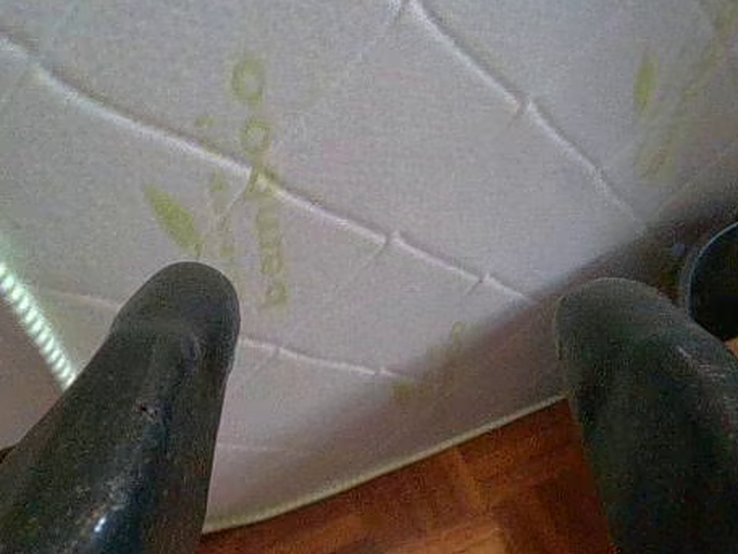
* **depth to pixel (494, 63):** 0.361 m
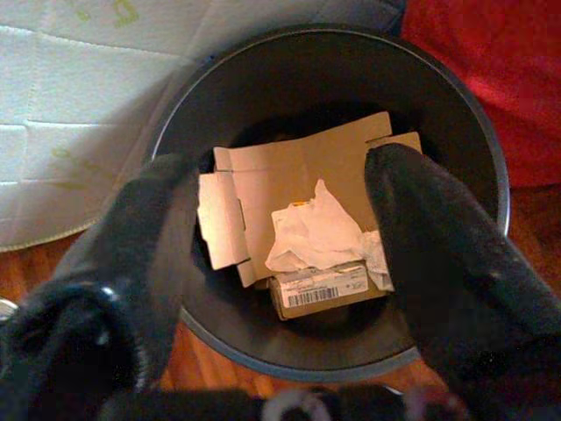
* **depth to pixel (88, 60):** 0.260 m
